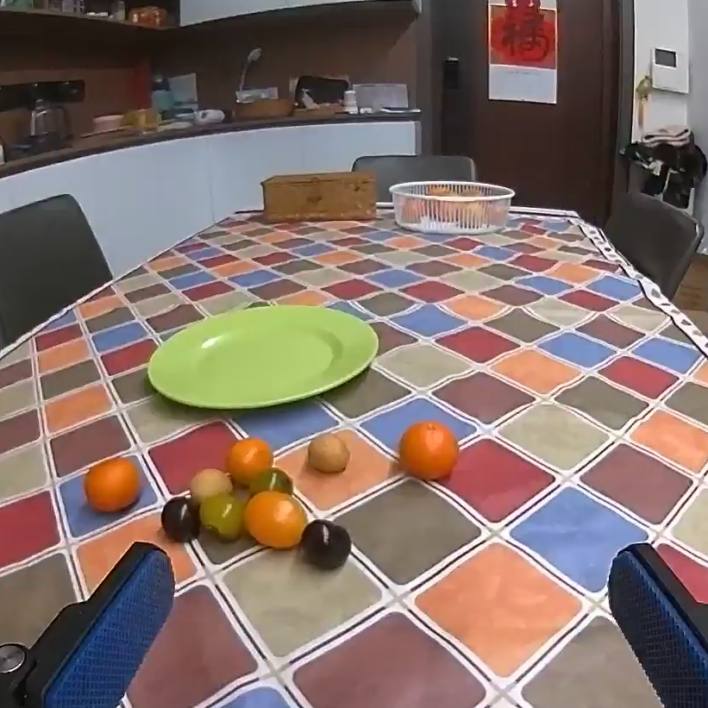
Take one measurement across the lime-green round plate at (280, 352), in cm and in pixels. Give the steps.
Actual span ≈ 21.8 cm
Opposite edges: (148, 373), (377, 340)
Span in pixels = sqrt((377 - 148)^2 + (373 - 340)^2) = 231 px
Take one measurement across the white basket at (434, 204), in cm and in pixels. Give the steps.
Actual span ≈ 23.4 cm
Opposite edges: (393, 206), (509, 206)
Span in pixels = 509 - 393 = 116 px
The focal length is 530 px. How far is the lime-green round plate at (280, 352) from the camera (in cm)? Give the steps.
Depth = focal length * actual span / span in pixels = 530 * 21.8 / 231 = 50.0 cm
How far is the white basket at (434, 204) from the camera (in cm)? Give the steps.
Depth = focal length * actual span / span in pixels = 530 * 23.4 / 116 = 106.9 cm
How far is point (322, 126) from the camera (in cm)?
197.8
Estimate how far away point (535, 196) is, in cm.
245.4
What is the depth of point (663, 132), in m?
1.92
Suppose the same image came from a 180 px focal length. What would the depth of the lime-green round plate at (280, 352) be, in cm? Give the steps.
Depth = focal length * actual span / span in pixels = 180 * 21.8 / 231 = 17.0 cm
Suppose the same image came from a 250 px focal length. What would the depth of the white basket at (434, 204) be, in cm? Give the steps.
Depth = focal length * actual span / span in pixels = 250 * 23.4 / 116 = 50.4 cm
